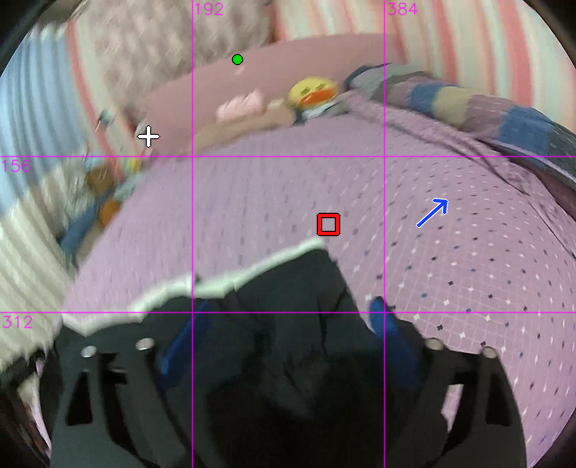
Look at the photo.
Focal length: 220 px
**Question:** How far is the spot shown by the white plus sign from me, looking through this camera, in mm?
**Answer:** The depth is 1347 mm.

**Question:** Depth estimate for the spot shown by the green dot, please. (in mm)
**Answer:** Its depth is about 1109 mm.

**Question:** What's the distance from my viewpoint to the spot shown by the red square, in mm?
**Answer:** About 397 mm from the camera.

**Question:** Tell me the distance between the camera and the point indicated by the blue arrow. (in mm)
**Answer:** Roughly 360 mm from the viewpoint.

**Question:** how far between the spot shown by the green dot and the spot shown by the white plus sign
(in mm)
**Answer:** I get 888 mm.

